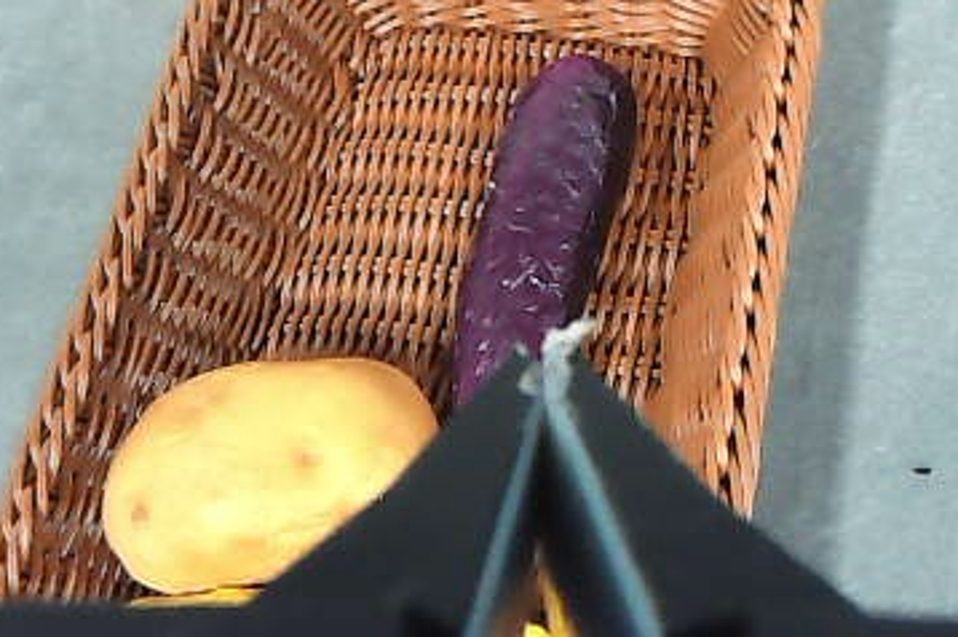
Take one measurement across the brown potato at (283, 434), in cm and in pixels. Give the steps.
True span: about 8.2 cm
Edge pixels: (124, 560), (376, 362)
Span in pixels = sqrt((376 - 124)^2 + (560 - 362)^2) = 320 px
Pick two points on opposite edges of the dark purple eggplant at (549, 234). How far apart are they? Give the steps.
True span: about 3.7 cm
Edge pixels: (482, 217), (601, 248)
Span in pixels = sqrt((601 - 482)^2 + (248 - 217)^2) = 123 px
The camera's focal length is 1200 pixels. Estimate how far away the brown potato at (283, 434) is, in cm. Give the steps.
Distance from the camera = focal length * true span / span in pixels = 1200 * 8.2 / 320 = 30.8 cm
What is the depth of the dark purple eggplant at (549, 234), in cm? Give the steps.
Distance from the camera = focal length * true span / span in pixels = 1200 * 3.7 / 123 = 36.1 cm
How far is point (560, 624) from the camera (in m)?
0.114
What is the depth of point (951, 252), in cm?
37.8
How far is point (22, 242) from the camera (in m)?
0.429
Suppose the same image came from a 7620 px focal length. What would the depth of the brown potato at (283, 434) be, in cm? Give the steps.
Distance from the camera = focal length * true span / span in pixels = 7620 * 8.2 / 320 = 195.3 cm
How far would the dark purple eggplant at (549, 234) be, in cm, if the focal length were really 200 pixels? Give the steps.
Distance from the camera = focal length * true span / span in pixels = 200 * 3.7 / 123 = 6.0 cm
